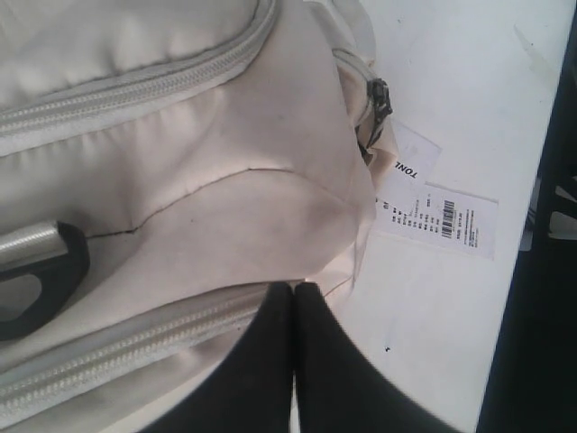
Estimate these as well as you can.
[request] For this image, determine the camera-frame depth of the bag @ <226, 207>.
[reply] About 13.3 centimeters.
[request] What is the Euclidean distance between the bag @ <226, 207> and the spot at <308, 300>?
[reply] I'd say 4.3 centimeters.
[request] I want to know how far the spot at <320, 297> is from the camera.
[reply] I'd estimate 10.6 centimeters.
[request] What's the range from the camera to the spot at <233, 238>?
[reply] Roughly 13.0 centimeters from the viewpoint.
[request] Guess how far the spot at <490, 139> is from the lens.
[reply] Roughly 37.8 centimeters.
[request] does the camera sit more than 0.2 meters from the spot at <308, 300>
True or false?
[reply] False
